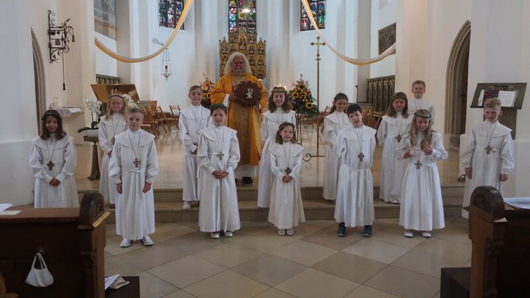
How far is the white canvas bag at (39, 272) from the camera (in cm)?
244.7
